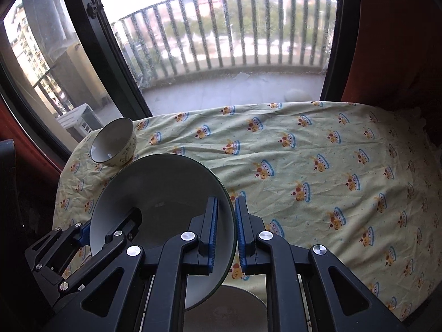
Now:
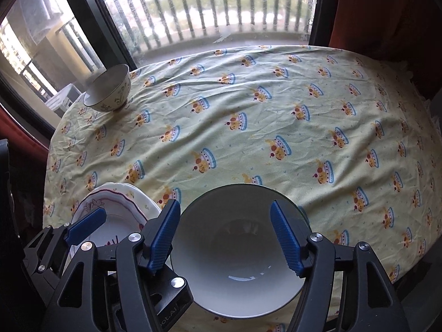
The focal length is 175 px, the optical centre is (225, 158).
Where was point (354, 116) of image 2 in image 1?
[358, 191]
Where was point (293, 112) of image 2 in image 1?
[294, 192]
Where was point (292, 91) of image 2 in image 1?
[296, 166]
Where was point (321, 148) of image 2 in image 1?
[315, 232]
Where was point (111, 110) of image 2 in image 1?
[117, 166]
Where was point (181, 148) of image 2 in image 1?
hidden
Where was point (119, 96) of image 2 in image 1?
[124, 156]
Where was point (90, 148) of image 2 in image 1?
[97, 198]
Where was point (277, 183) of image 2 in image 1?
hidden
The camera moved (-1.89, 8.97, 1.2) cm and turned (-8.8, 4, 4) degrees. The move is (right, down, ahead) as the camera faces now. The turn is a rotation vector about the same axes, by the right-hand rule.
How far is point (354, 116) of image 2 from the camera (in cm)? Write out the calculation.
In image 1: (358, 191)
Lens distortion: too large to triangulate
Depth by eye ~ 27.5 cm
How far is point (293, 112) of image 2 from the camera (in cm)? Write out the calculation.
In image 1: (294, 192)
Lens distortion: too large to triangulate
Depth by eye ~ 28.9 cm
